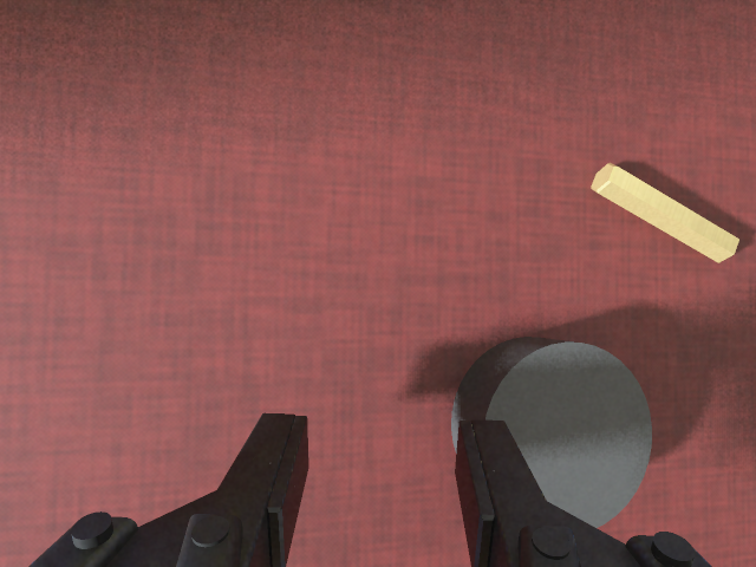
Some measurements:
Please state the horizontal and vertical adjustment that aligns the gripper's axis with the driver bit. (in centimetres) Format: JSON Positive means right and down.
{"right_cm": 7.3, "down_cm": -3.4}
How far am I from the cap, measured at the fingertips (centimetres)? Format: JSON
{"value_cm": 4.4}
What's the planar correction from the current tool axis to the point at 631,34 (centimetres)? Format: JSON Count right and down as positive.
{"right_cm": 6.8, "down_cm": -7.9}
